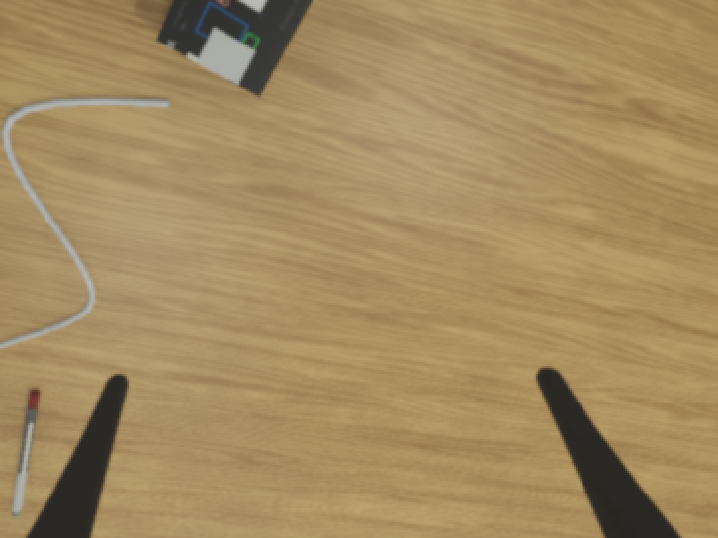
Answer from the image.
In the actual world, point x=10, y=117 is how far from the pen near x=24, y=451 in centimetres? Reply in plain English.
Looks like 26.0 centimeters.
I'm trying to tell which is farther from the camera, the pen near x=24, y=451 or point x=633, y=333. Reply in plain English.
The more distant is point x=633, y=333.
Measured from the camera, is point x=10, y=117 farther than point x=155, y=396?
no
Compare point x=222, y=368 with point x=236, y=198: which one is closer to the camera? Reply in plain English.
Point x=236, y=198 is closer.
